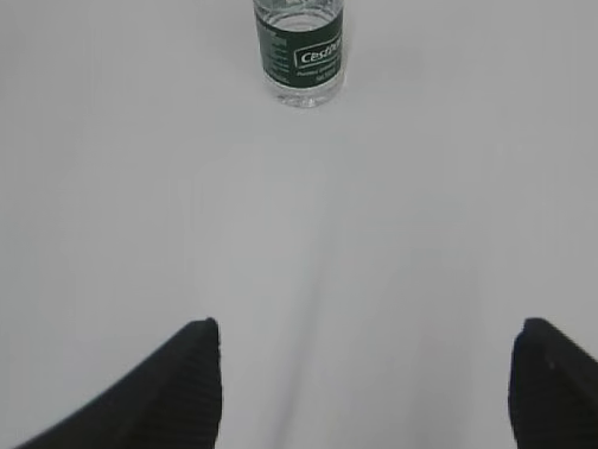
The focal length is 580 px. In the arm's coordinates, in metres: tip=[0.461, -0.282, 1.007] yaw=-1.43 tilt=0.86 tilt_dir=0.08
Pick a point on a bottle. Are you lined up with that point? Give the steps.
Bottle: pixel (298, 40)
Where the gripper would land if it went straight down: (330, 433)
Offset right in the image ~ -0.025 m
Offset up in the image ~ 0.241 m
Image right, in the arm's axes = (cos(yaw), sin(yaw)) = (cos(-1.43), sin(-1.43)) = (0.140, -0.990)
Image up, in the arm's axes = (-sin(yaw), cos(yaw)) = (0.990, 0.140)
Move = offset right * image right + offset up * image up = -0.025 * (0.140, -0.990) + 0.241 * (0.990, 0.140) = (0.235, 0.058) m
New position = tip + move = (0.461, -0.282) + (0.235, 0.058) = (0.696, -0.224) m
Length of the move = sqrt(0.235**2 + 0.058**2) = 0.242 m
Lined up (within 0.02 m)? 0.242 >= 0.02, so no
